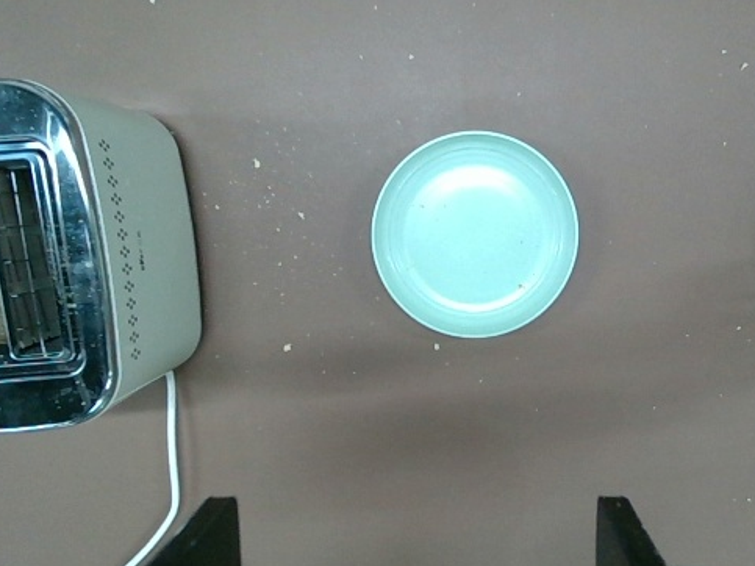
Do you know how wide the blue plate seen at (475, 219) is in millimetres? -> Somewhere near 198 millimetres.
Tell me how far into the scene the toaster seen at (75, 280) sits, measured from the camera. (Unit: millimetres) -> 420 millimetres from the camera.
